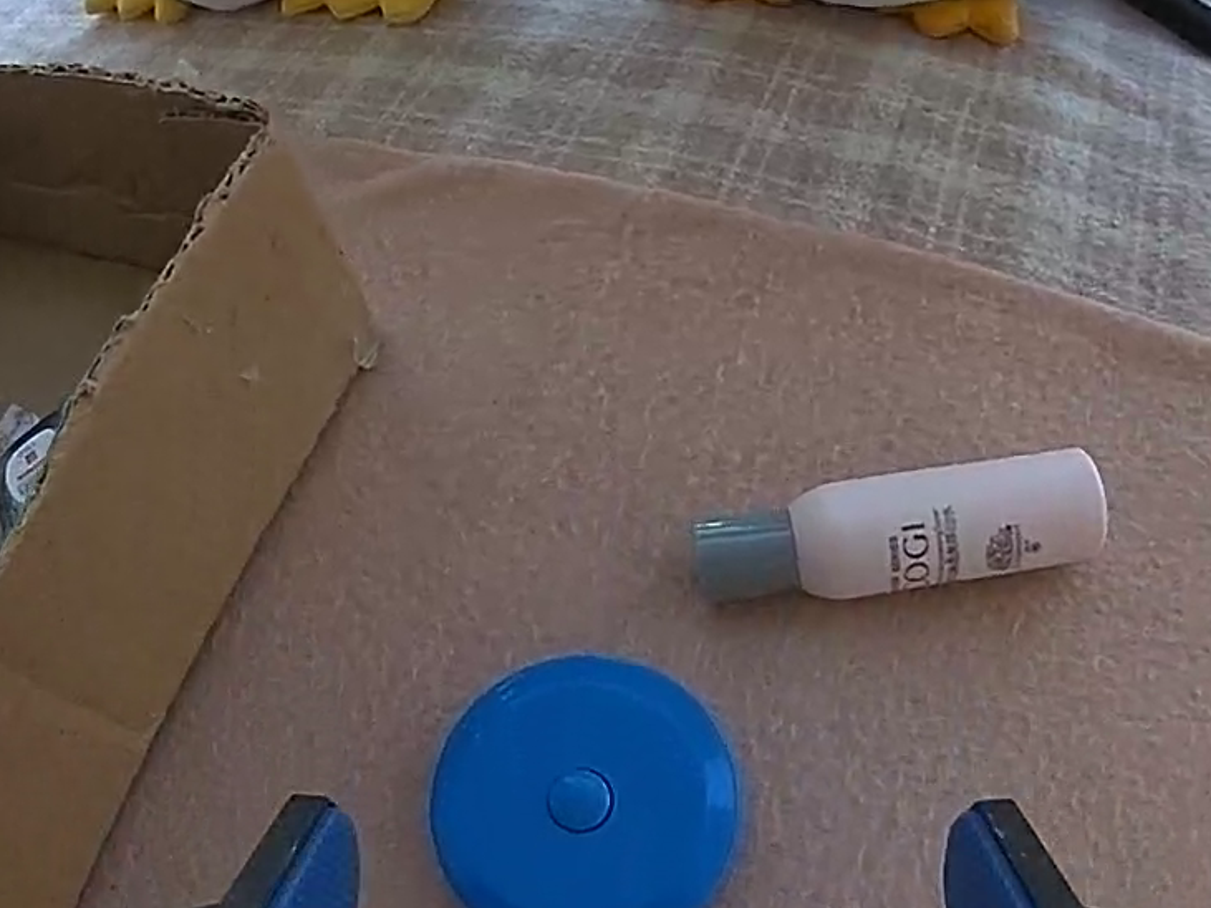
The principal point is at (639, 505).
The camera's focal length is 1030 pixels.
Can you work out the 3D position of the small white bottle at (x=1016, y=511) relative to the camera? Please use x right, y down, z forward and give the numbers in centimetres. (6.2, -0.6, 16.4)
